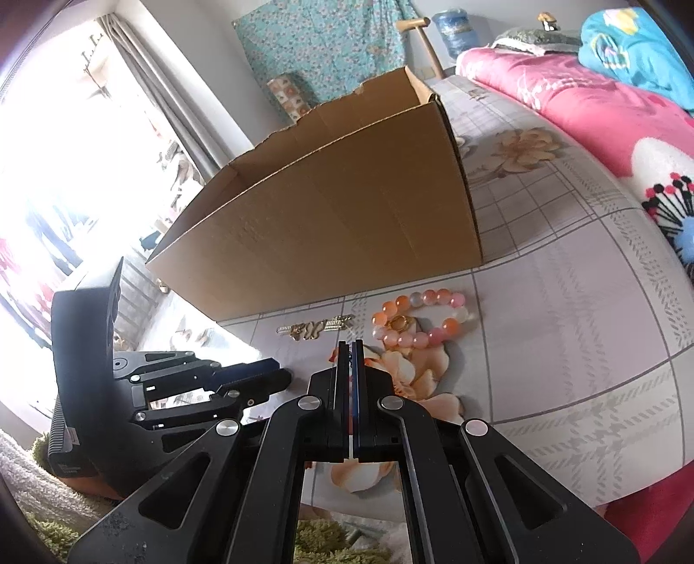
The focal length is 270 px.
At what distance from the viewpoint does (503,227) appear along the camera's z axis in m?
0.17

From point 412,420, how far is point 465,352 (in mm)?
83

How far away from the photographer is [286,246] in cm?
17.4

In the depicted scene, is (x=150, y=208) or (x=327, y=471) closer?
(x=327, y=471)

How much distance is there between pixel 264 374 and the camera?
0.17 meters

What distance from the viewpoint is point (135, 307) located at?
6.080 feet

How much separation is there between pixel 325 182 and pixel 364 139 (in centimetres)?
3.2

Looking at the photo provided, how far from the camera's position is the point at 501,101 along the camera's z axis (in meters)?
0.28

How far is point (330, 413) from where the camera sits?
0.08 m

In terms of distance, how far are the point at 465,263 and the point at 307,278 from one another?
11.6cm

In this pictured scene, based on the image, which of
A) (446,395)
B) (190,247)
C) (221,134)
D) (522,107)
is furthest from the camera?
(221,134)

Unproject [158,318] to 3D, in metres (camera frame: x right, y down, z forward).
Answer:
(-1.672, 0.277, 1.823)

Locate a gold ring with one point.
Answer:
(401,323)

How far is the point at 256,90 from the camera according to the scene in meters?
1.61

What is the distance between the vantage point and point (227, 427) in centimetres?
6.6

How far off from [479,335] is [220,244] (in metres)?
0.18

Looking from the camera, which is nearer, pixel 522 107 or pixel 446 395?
pixel 446 395

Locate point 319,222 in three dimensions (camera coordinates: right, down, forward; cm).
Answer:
(-2.1, -3.7, 15.3)
